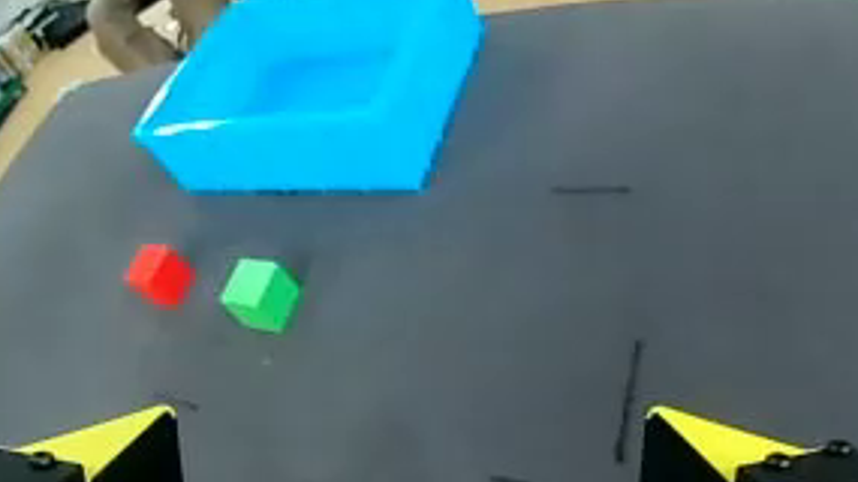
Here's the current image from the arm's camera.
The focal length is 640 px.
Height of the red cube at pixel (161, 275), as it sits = 0.03 meters
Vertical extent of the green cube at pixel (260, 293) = 0.03 meters
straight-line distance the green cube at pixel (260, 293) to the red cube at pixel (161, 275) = 0.10 meters
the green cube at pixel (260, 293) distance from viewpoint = 0.35 meters
